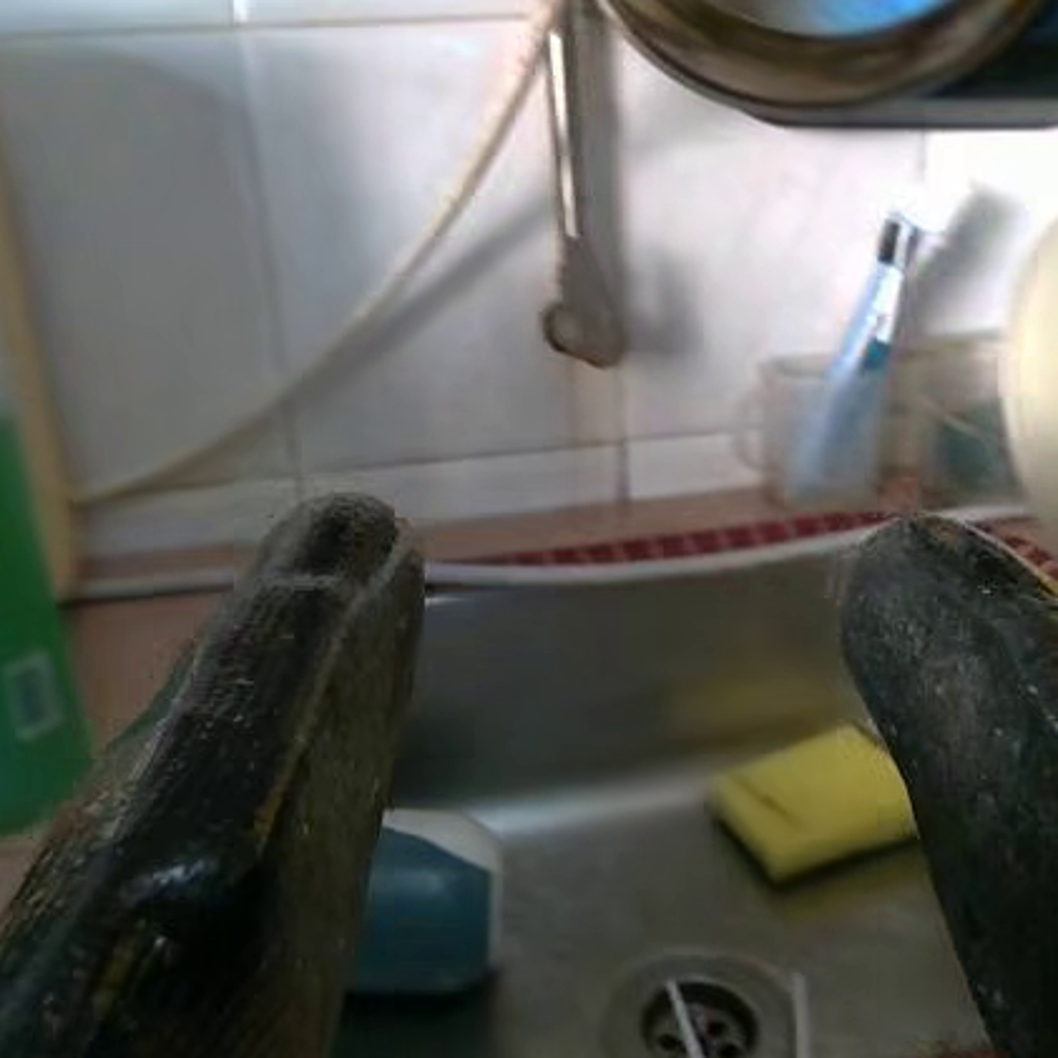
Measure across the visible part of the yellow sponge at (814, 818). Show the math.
Actual size ≈ 6.6 cm
Opposite edges: (791, 748), (829, 860)
Apparent size = √((829 − 791)² + (860 − 748)²) = 118 px
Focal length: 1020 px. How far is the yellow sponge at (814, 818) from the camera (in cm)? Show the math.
Distance = focal length × actual size / apparent size = 1020 × 6.6 / 118 = 57.1 cm
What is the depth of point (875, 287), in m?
0.534
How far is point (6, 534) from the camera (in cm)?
31.9
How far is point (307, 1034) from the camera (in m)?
0.068
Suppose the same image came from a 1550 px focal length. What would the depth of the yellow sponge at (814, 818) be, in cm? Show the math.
Distance = focal length × actual size / apparent size = 1550 × 6.6 / 118 = 86.7 cm
